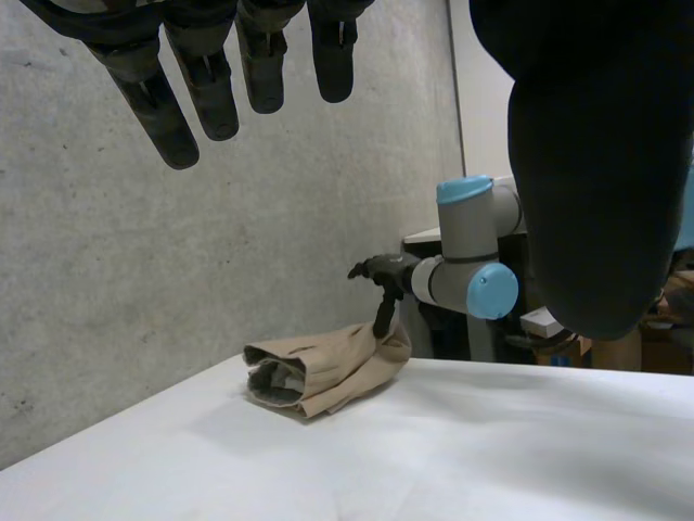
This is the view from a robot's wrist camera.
the tan cloth at (311, 375) estimated length ... 260 mm.
